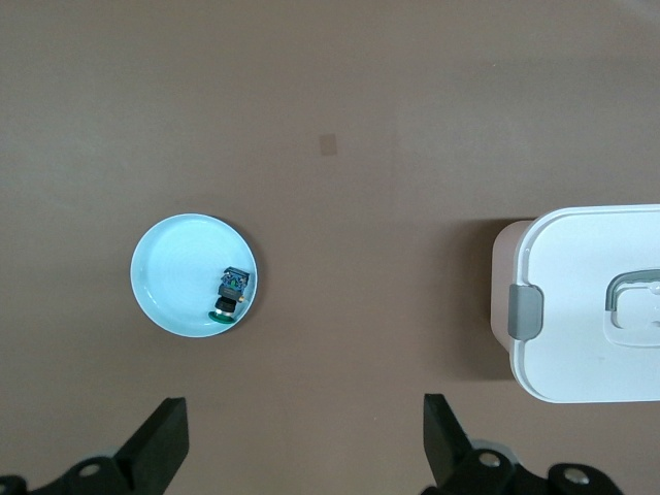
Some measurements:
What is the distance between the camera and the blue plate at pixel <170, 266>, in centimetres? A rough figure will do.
Roughly 60 centimetres from the viewpoint.
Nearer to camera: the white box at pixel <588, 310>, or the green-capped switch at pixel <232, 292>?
The white box is closer.
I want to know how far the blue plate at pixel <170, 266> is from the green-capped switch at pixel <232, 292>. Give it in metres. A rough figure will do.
It's about 0.11 metres.
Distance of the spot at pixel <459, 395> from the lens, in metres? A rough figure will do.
The depth is 0.63 metres.
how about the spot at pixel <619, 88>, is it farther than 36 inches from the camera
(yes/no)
No
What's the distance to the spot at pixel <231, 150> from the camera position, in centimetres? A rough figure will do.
58 centimetres, roughly.
